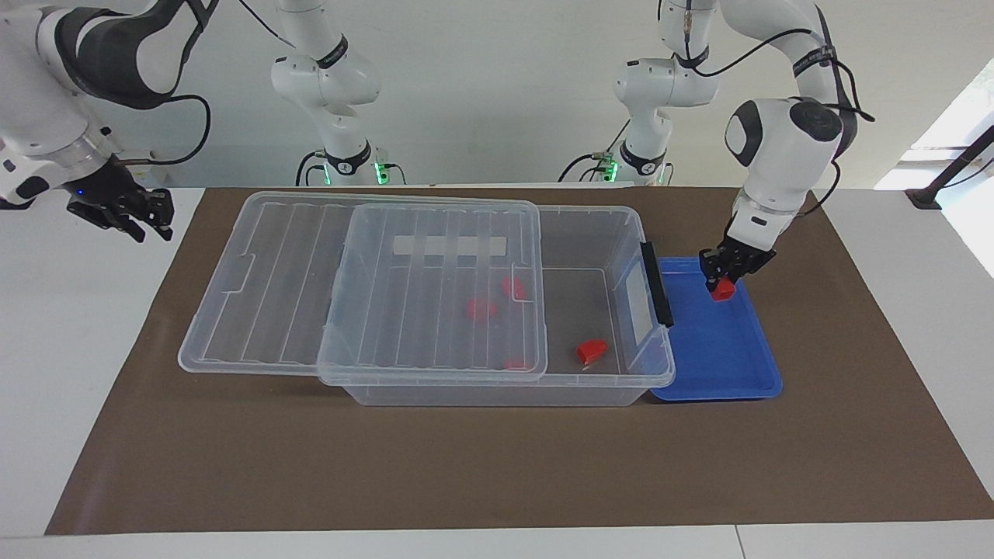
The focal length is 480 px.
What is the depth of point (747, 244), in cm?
71.1
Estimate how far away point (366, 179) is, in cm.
133.4
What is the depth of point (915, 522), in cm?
80.6
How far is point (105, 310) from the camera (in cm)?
101.0
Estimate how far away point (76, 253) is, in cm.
109.2
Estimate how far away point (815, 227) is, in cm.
119.0
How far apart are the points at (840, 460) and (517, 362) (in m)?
0.624
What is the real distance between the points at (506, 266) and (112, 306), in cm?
85.2
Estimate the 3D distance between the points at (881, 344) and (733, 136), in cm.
62.6
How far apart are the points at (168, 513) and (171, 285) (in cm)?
48.8
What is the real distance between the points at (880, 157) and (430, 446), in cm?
226.6
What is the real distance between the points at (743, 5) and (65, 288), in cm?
143.1
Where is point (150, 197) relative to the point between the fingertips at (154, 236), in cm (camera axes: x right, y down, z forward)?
5.6, -4.9, -8.7
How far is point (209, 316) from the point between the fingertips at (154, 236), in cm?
15.6
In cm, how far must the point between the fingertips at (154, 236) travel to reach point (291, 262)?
21.0
